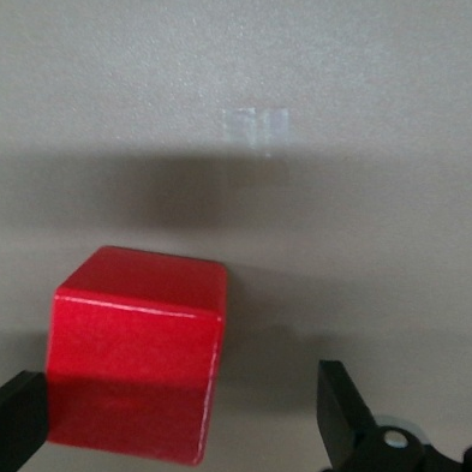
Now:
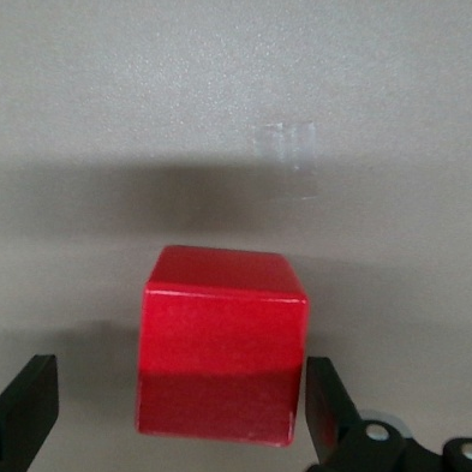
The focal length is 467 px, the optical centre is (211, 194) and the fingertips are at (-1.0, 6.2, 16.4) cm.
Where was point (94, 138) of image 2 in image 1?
[58, 118]
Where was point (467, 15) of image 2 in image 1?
[452, 0]
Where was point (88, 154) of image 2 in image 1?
[52, 134]
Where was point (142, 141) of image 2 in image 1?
[108, 122]
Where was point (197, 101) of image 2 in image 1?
[166, 82]
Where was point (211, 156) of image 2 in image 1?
[179, 140]
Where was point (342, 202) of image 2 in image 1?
[315, 193]
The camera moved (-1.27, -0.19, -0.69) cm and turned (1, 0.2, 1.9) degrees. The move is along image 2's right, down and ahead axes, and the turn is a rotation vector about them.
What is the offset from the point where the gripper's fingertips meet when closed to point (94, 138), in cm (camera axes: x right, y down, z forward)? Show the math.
Same point in image 1: (58, 118)
Lens distortion: small
With the camera's turn undone = (58, 118) rotated by (-1, -0.2, -1.9) degrees = (54, 131)
Disparity in x = 54 − 94 = -40 px
Pixels from centre = 54 − 211 = -157 px
Depth = (focal length × move right − pixels from centre × move ahead) / disparity = (467 × (-1.27) − (-157) × (-0.69)) / (-40) = (-593.09 − 108.33) / (-40) = -701.42 / (-40) = 17.5 cm
Right of the camera = (x − centre x) × depth / focal length = (94 − 211) × 17.5 / 467 = -4.4 cm
Down from the camera = (y − centre y) × depth / focal length = (138 − 194) × 17.5 / 467 = -2.1 cm
Offset = (right, down, depth) − fingertips = (-4.4, -2.1, 17.5) − (-1.0, 6.2, 16.4) = (-3.4, -8.3, 1.1) cm
If I closed now, would that point be between the fingertips? no
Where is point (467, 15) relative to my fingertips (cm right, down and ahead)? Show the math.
Same point in image 1: (452, 0)
Lens distortion: small
With the camera's turn undone = (452, 0) rotated by (-1, -0.2, -1.9) degrees = (442, 2)
Disparity in x = 442 − 467 = -25 px
Pixels from centre = 442 − 211 = 231 px
Depth = (focal length × move right − pixels from centre × move ahead) / disparity = (467 × (-1.27) − 231 × (-0.69)) / (-25) = (-593.09 − (-159.39)) / (-25) = -433.7 / (-25) = 17.3 cm
Right of the camera ≈ 9.6 cm
Down from the camera ≈ -6.8 cm
Offset = (right, down, depth) − fingertips = (9.6, -6.8, 17.3) − (-1.0, 6.2, 16.4) = (10.6, -13.0, 0.9) cm
If I closed now, would that point be between the fingertips? no
